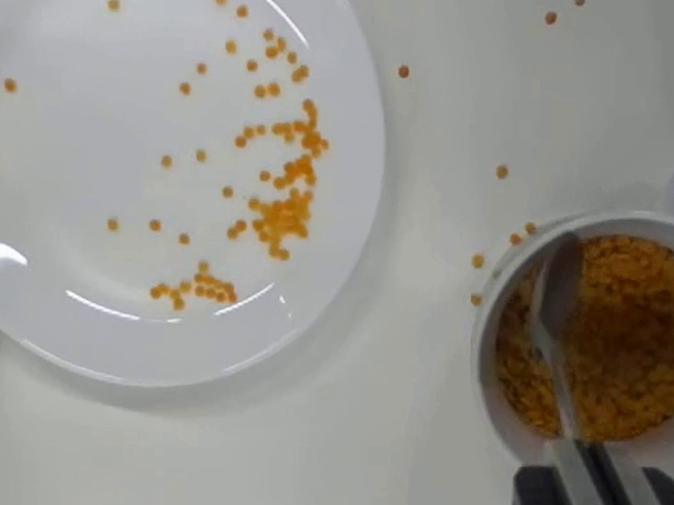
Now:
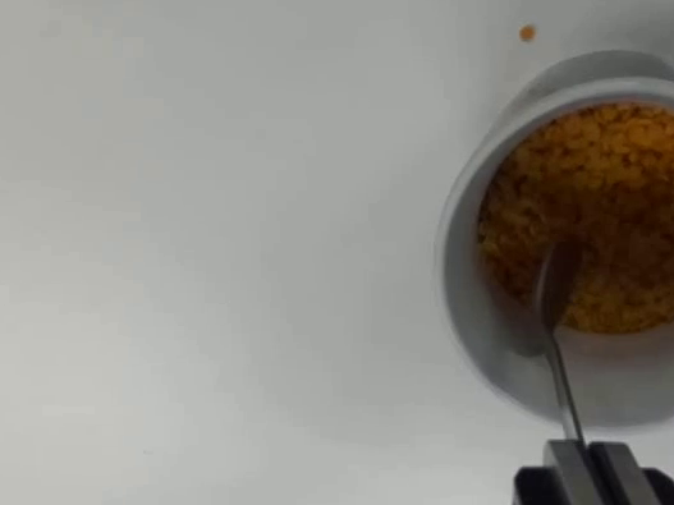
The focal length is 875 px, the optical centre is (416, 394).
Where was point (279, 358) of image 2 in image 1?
out of view
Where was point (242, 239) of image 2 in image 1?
out of view
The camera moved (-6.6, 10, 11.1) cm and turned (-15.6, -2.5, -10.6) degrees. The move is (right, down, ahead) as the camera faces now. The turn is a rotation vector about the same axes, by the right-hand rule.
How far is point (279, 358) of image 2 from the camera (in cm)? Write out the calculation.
Same point in image 1: out of view, so can't triangulate
Estimated depth ≈ 35.4 cm
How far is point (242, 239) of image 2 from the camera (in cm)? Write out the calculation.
Same point in image 1: out of view, so can't triangulate
Estimated depth ≈ 33.4 cm
